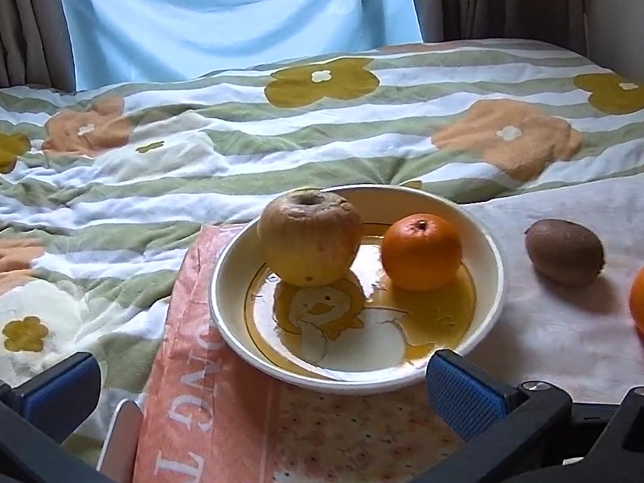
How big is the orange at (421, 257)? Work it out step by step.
Physical size ≈ 5.2 cm
Opposite edges: (421, 213), (421, 290)
Size in the image = 290 - 213 = 77 px
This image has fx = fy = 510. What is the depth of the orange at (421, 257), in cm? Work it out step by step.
Depth = focal length * physical size / size in the image = 510 * 5.2 / 77 = 34.4 cm
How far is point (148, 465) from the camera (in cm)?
26.2
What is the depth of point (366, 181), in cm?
82.9
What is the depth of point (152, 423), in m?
0.285
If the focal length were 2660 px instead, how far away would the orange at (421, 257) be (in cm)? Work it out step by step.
Depth = focal length * physical size / size in the image = 2660 * 5.2 / 77 = 179.6 cm
